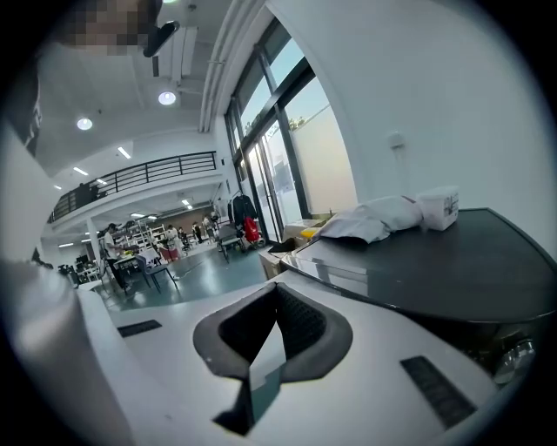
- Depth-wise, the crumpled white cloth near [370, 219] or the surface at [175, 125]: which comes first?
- the crumpled white cloth near [370, 219]
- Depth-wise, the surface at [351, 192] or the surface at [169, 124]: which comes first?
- the surface at [351, 192]
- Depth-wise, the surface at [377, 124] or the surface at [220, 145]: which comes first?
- the surface at [377, 124]
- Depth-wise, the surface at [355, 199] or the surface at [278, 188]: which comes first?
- the surface at [355, 199]
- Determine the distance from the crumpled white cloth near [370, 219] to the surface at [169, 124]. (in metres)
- 6.61 m
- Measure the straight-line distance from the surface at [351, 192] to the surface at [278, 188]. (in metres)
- 1.37 m
